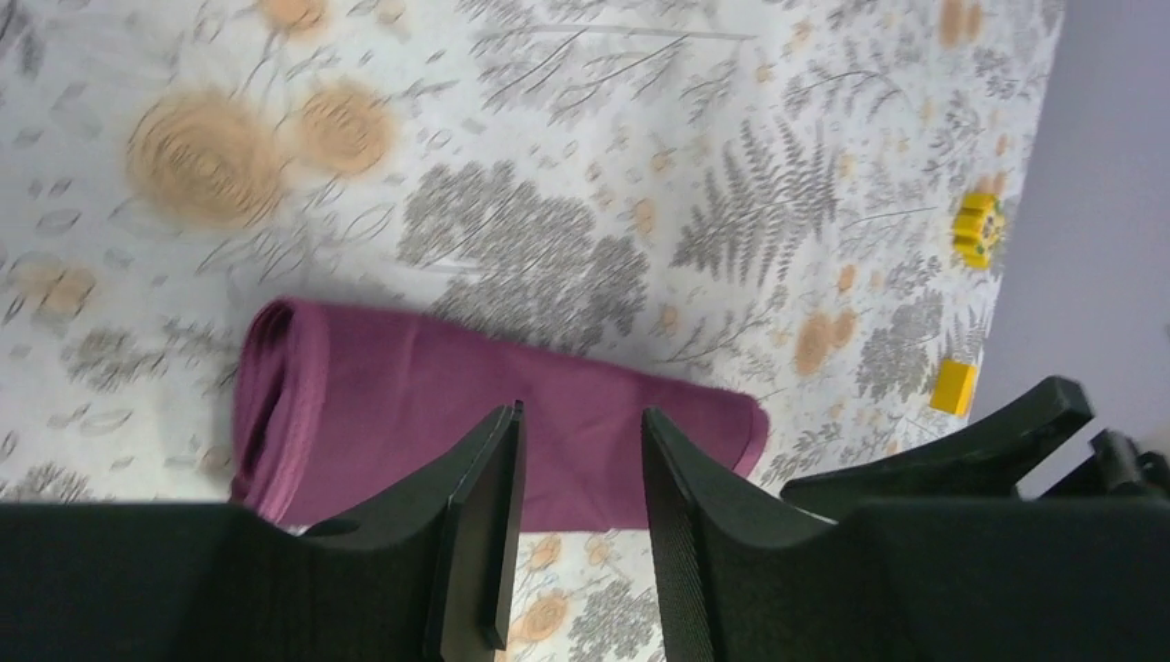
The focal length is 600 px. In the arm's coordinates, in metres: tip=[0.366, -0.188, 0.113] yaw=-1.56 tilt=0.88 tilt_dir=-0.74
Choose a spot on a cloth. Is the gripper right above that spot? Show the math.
Cloth: pixel (371, 385)
Spot straight below the gripper: (425, 338)
Offset right in the picture ≈ -0.022 m
Offset up in the picture ≈ -0.012 m
Picture right, in the arm's axes = (cos(yaw), sin(yaw)) = (cos(-1.56), sin(-1.56)) = (0.011, -1.000)
Picture up, in the arm's axes = (-sin(yaw), cos(yaw)) = (1.000, 0.011)
Move = offset right × picture right + offset up × picture up = -0.022 × (0.011, -1.000) + (-0.012) × (1.000, 0.011) = (-0.012, 0.022) m
New position = tip + move = (0.366, -0.188) + (-0.012, 0.022) = (0.354, -0.166) m
Distance to move = √((-0.012)² + 0.022²) = 0.025 m
Lined up (within 0.02 m)? 0.025 ≥ 0.02, so no
